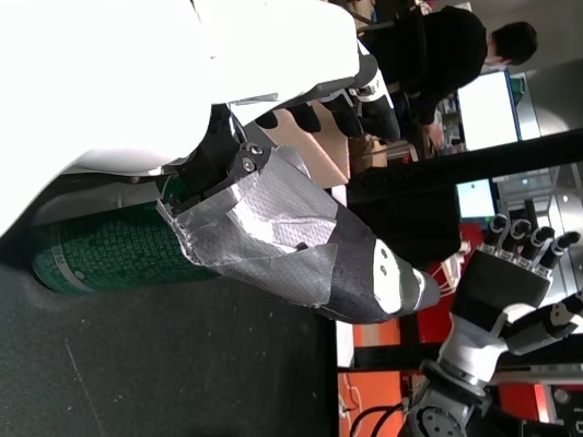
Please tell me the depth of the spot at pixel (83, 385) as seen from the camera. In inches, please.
9.3 inches
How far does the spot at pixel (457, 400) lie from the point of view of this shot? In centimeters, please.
35.9 centimeters
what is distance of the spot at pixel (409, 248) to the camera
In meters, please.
1.630 meters
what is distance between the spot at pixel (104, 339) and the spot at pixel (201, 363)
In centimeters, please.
9.0 centimeters
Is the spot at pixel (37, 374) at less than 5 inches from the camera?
nope
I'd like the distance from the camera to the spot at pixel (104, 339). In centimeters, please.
25.3 centimeters
